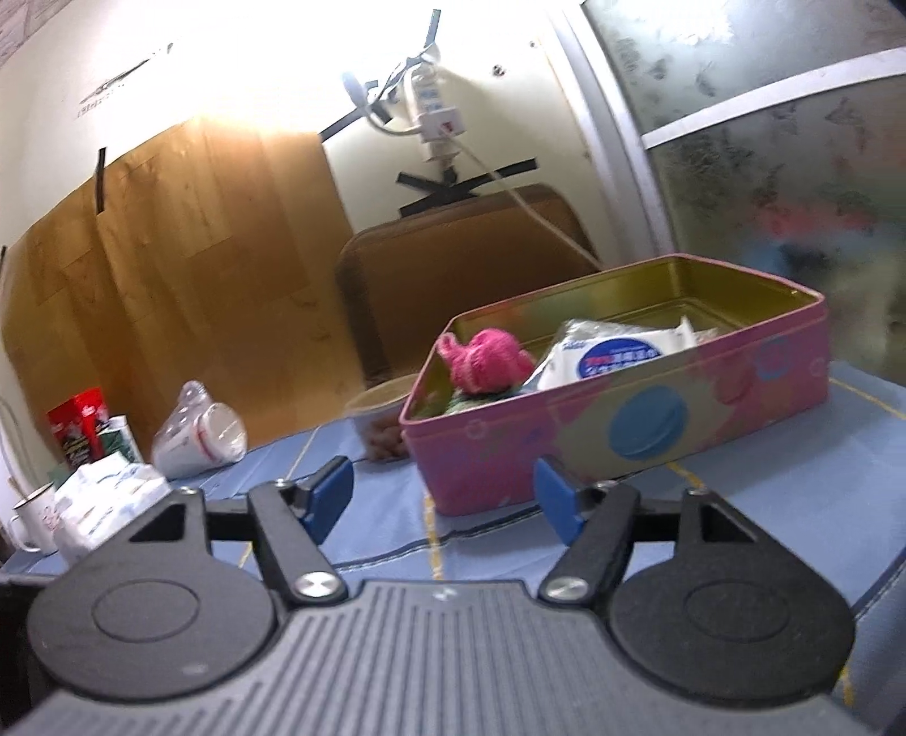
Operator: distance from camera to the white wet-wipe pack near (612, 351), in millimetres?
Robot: approximately 279 mm
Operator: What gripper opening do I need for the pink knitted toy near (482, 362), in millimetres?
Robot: approximately 75 mm
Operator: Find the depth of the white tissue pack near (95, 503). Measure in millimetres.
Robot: approximately 322 mm
